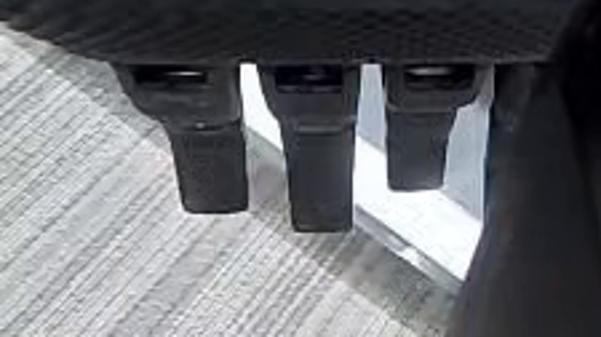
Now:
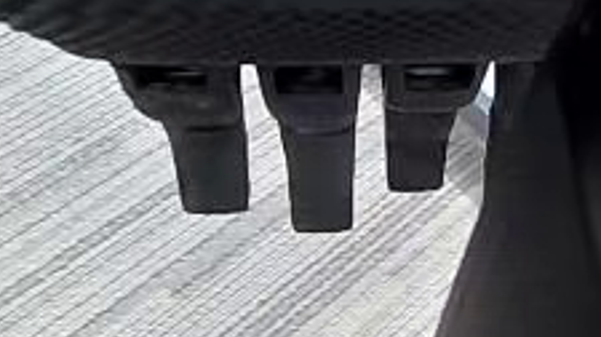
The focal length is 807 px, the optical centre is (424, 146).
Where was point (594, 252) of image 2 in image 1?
on the gripper
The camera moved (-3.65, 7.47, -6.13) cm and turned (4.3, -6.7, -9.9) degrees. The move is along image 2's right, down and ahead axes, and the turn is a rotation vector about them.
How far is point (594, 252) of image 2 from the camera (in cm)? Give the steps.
Same point in image 1: it moves with the camera, so can't triangulate
Depth by eye ≈ 7.6 cm
